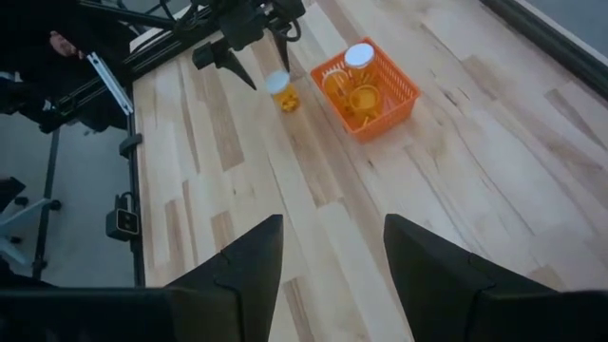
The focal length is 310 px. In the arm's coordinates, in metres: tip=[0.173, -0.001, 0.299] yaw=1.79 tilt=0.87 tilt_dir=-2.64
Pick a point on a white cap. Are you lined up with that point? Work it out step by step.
White cap: at (359, 52)
Going straight down, the gripper lands at: (396, 297)
Offset right in the image ≈ -0.005 m
Offset up in the image ≈ 0.345 m
Image right, in the arm's axes = (cos(yaw), sin(yaw)) = (cos(1.79), sin(1.79)) = (-0.217, 0.976)
Image up, in the arm's axes = (-sin(yaw), cos(yaw)) = (-0.976, -0.217)
Move = offset right * image right + offset up * image up = -0.005 * (-0.217, 0.976) + 0.345 * (-0.976, -0.217) = (-0.336, -0.080) m
Target = tip + move = (0.173, -0.001) + (-0.336, -0.080) = (-0.163, -0.081) m
Length of the move = sqrt((-0.336)^2 + (-0.080)^2) = 0.345 m
Lined up (within 0.02 m)? 0.345 >= 0.02, so no
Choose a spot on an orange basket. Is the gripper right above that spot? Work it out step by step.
Orange basket: at (397, 88)
Going straight down, the gripper lands at: (396, 297)
Offset right in the image ≈ 0.042 m
Offset up in the image ≈ 0.299 m
Image right, in the arm's axes = (cos(yaw), sin(yaw)) = (cos(1.79), sin(1.79)) = (-0.217, 0.976)
Image up, in the arm's axes = (-sin(yaw), cos(yaw)) = (-0.976, -0.217)
Move = offset right * image right + offset up * image up = 0.042 * (-0.217, 0.976) + 0.299 * (-0.976, -0.217) = (-0.301, -0.024) m
Target = tip + move = (0.173, -0.001) + (-0.301, -0.024) = (-0.128, -0.025) m
Length of the move = sqrt((-0.301)^2 + (-0.024)^2) = 0.302 m
Lined up (within 0.02 m)? 0.302 >= 0.02, so no
